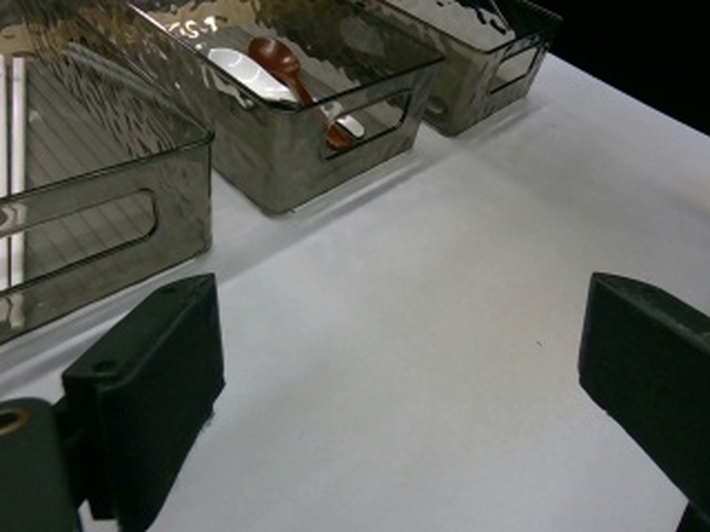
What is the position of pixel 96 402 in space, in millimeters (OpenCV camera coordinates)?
(-34, 18, 64)

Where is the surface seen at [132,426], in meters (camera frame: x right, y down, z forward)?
(-0.031, 0.022, 0.067)

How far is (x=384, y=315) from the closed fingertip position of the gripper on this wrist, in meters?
0.157

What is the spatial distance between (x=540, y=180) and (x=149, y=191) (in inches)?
11.90

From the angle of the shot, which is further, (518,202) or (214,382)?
(518,202)

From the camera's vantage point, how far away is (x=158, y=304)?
8.7 cm

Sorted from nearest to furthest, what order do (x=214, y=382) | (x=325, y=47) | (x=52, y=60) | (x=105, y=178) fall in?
(x=214, y=382), (x=105, y=178), (x=52, y=60), (x=325, y=47)

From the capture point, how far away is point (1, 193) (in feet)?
0.885

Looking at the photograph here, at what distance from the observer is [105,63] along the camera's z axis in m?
0.292

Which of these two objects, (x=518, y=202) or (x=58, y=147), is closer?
(x=58, y=147)

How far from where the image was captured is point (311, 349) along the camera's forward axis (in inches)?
9.73

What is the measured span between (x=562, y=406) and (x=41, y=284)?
0.257 meters

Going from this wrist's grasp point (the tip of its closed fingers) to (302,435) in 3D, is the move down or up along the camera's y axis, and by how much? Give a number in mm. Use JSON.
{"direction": "down", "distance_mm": 69}

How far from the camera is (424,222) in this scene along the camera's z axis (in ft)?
1.082

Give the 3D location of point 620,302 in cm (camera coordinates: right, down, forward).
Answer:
(4.6, 0.6, 8.1)

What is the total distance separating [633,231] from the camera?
0.367 m

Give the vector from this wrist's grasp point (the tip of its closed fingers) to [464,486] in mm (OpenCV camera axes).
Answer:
(38, 91, 101)

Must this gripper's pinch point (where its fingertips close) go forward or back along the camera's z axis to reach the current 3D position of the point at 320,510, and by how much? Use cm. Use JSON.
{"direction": "forward", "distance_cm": 8.3}

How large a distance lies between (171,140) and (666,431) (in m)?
0.257

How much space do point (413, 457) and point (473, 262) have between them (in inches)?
5.47

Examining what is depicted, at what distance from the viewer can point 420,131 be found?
40.7 centimetres

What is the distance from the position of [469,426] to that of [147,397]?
0.194m

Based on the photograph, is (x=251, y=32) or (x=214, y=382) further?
(x=251, y=32)

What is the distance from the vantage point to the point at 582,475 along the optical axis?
22.7 cm

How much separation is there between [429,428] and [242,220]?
0.539 feet

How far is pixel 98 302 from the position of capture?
0.241 m

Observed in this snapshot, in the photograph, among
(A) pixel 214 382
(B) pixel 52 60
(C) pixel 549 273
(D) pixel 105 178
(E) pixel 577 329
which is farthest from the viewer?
(B) pixel 52 60
